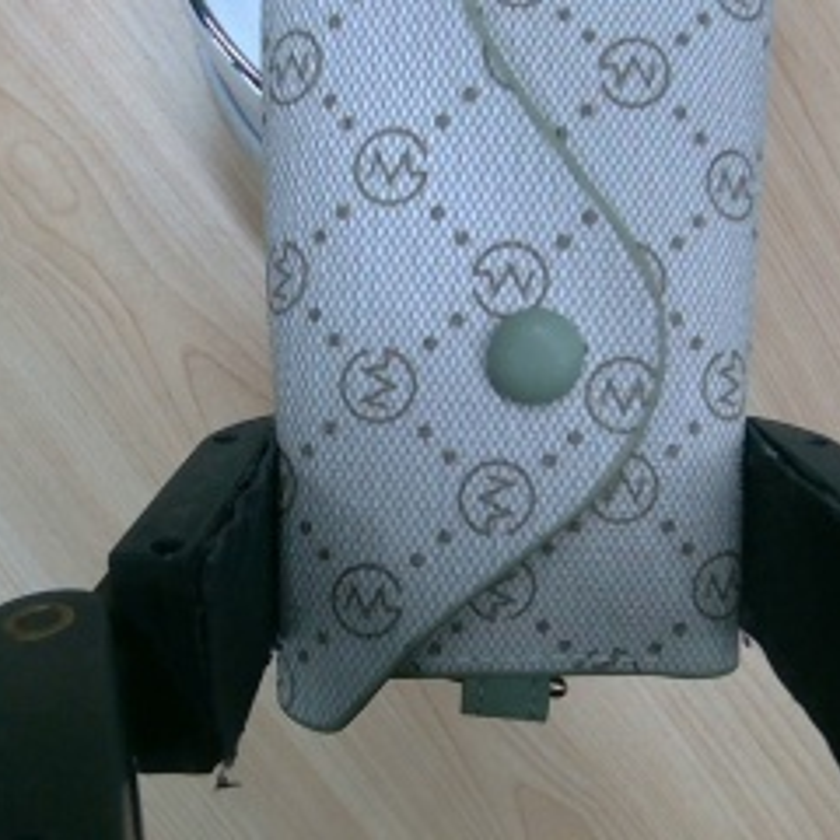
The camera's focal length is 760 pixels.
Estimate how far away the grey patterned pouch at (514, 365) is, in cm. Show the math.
Real size ≈ 4.9 cm
Opposite edges: (278, 365), (743, 365)
Size in pixels = 743 − 278 = 465 px
Depth = focal length × real size / size in pixels = 760 × 4.9 / 465 = 8.0 cm
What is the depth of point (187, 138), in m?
0.230
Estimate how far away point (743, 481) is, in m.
0.085
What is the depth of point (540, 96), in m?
0.076
